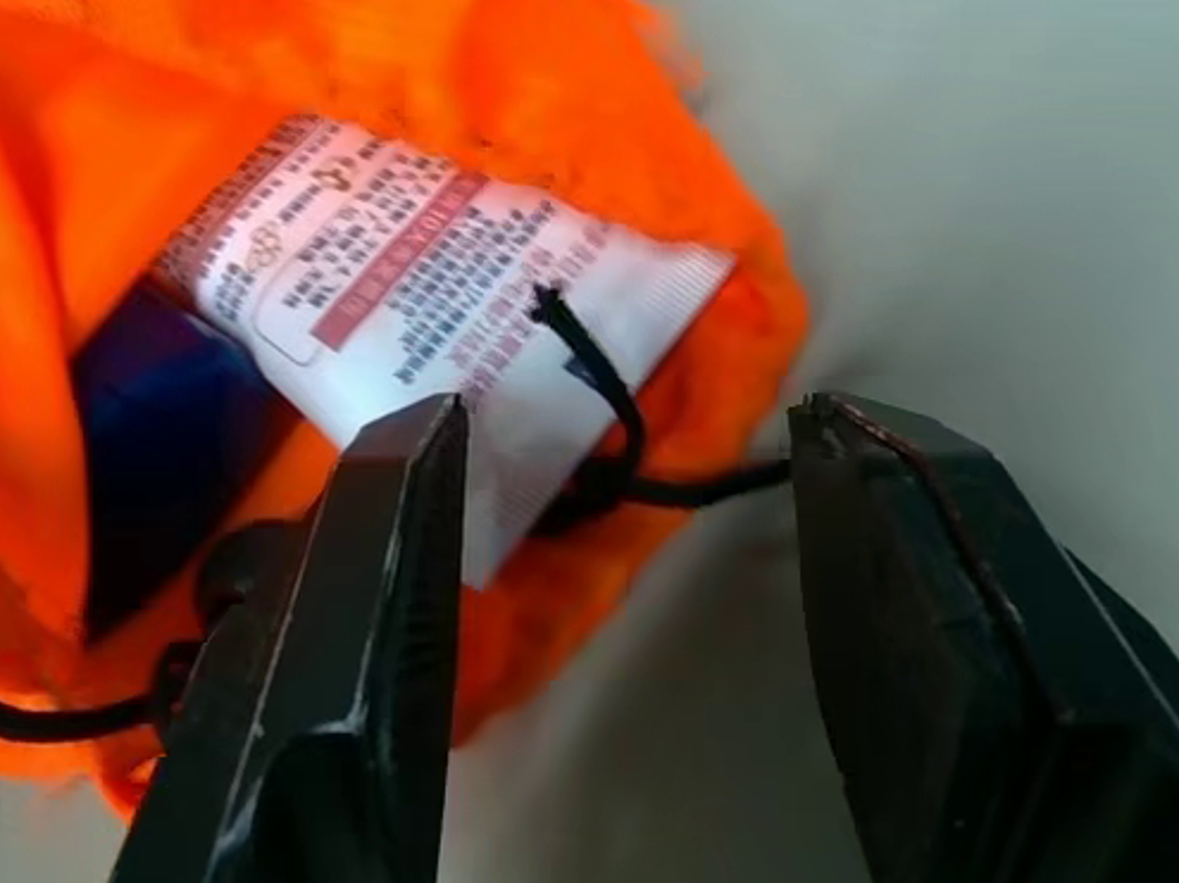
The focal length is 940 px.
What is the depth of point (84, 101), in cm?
11.3
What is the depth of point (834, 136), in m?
0.13
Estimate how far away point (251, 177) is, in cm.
11.5
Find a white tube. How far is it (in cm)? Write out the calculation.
Location: (458, 301)
Endpoints: (257, 155), (607, 427)
Span in the image = √((607 - 257)² + (427 - 155)²) = 443 px
Real span ≈ 5.5 cm
Depth = focal length × real span / span in the image = 940 × 5.5 / 443 = 11.7 cm
